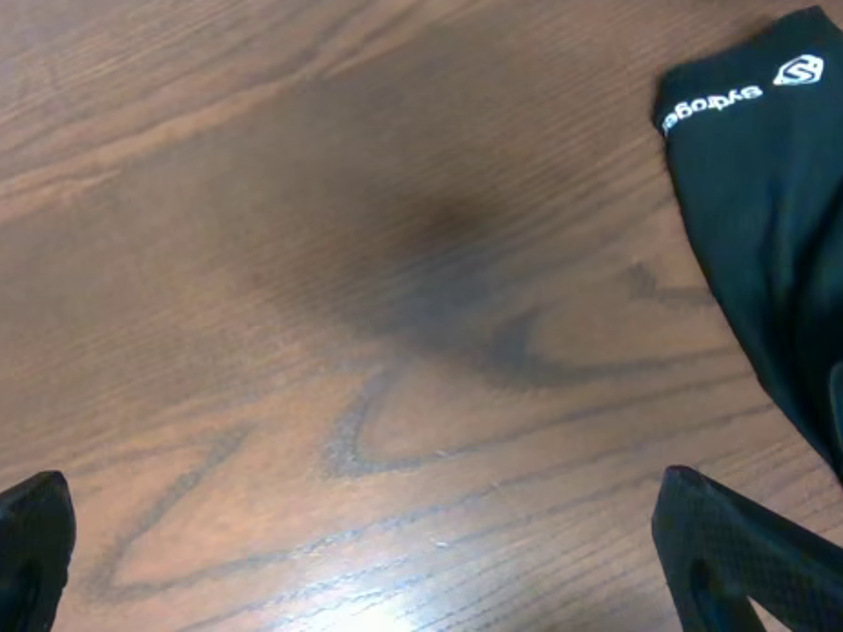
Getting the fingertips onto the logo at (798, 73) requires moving 205 millimeters to the right, 54 millimeters up and 224 millimeters forward.
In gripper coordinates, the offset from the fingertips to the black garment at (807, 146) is 203 millimeters to the right, 25 millimeters up and 202 millimeters forward.
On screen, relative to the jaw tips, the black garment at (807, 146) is higher.
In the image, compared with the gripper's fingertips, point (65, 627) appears lower.
